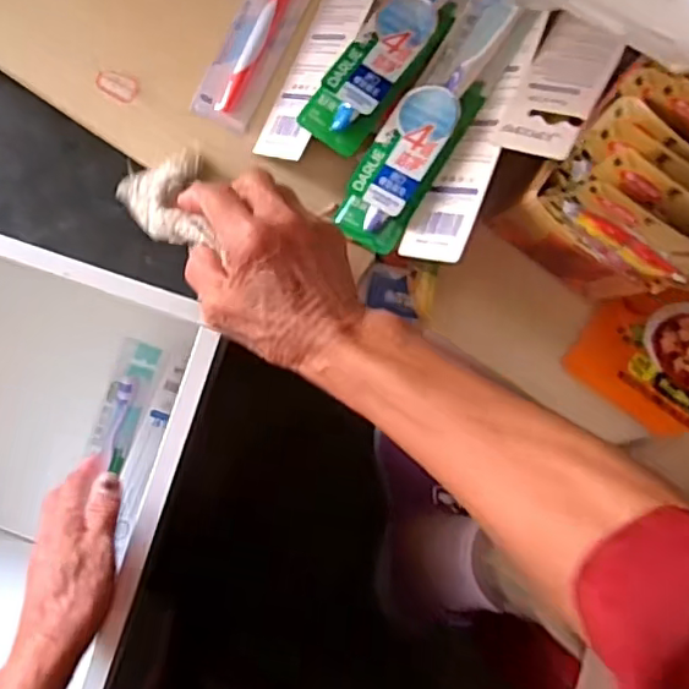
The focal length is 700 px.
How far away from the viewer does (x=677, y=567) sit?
267mm

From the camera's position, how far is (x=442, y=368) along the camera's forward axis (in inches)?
13.65

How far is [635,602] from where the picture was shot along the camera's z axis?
0.272m

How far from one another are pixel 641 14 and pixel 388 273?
0.275m

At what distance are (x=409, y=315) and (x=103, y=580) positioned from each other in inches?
9.63

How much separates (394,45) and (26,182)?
1.584ft

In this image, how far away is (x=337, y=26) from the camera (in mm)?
444

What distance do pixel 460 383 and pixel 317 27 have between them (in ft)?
0.854

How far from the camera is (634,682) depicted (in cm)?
26.9

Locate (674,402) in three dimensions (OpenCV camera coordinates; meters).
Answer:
(0.191, 0.029, 0.486)

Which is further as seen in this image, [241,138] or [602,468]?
[241,138]

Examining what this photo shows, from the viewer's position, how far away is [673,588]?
26.6 cm

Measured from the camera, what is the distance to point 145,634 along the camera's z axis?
0.745 meters

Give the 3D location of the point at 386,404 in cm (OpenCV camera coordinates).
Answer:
(1.5, 2.4, 33.4)

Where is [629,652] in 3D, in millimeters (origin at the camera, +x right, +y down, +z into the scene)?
(87, 97, 270)

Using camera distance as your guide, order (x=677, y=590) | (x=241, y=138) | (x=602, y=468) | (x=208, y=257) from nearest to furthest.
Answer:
(x=677, y=590) → (x=602, y=468) → (x=208, y=257) → (x=241, y=138)

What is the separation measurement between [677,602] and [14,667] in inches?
12.59

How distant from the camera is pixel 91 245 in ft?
2.334

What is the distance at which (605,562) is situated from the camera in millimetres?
282

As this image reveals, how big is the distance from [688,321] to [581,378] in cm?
7.3

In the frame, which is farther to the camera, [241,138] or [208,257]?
[241,138]

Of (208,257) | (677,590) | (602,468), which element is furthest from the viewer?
(208,257)
